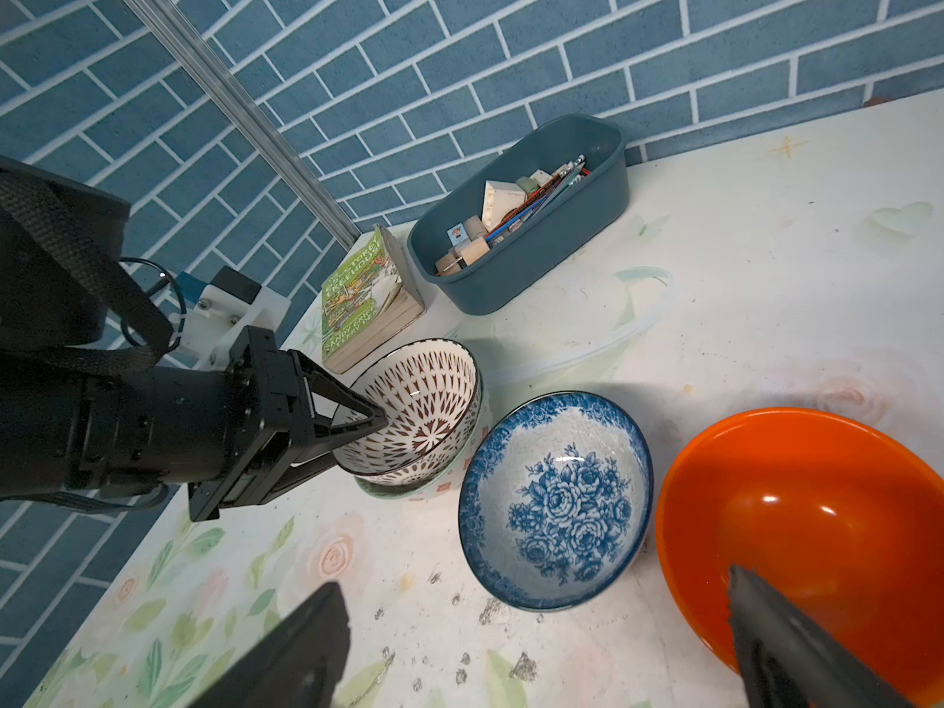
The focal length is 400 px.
1. What forward advance puts the fingertips level with the grey-green bowl near (400, 489) in inches? Round it. Reply in plain English.
Around 6 in forward.
2. How much left-right adjustment before the fingers are lined up with the grey-green bowl near (400, 489) in inches? Round it. Reply in plain English.
Maybe 4 in left.
3. For this frame, decide whether the end effector is aligned with the blue flowered bowl near (554, 502) to within 1.8 in. Answer yes or no.
No.
